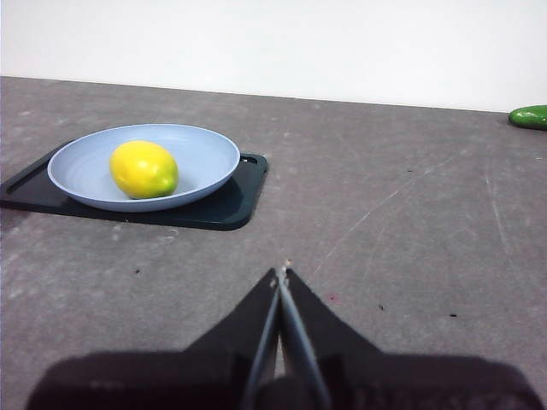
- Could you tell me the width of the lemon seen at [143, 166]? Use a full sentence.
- The estimated width of the lemon seen at [143, 166] is 2.5 in.
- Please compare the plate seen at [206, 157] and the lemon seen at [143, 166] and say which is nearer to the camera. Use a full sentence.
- From the camera's viewpoint, the closer of the plate seen at [206, 157] and the lemon seen at [143, 166] is the lemon.
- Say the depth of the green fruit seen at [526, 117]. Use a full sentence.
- Relative to the camera, the green fruit seen at [526, 117] sits at a depth of 25.2 in.
